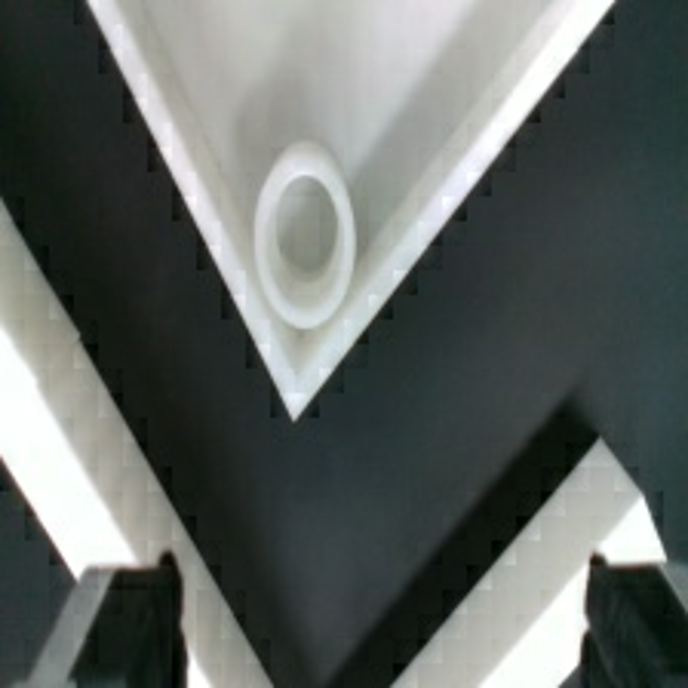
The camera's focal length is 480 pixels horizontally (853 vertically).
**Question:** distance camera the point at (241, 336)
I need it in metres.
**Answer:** Roughly 0.192 m.

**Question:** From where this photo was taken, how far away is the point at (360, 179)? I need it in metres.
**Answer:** Roughly 0.185 m.

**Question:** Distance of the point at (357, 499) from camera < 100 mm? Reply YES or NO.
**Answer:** NO.

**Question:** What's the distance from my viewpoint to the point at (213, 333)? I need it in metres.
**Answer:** Roughly 0.191 m.

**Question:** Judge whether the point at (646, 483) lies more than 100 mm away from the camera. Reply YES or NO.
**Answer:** YES.

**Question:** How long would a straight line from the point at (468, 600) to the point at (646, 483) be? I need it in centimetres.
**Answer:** Roughly 8.2 cm.

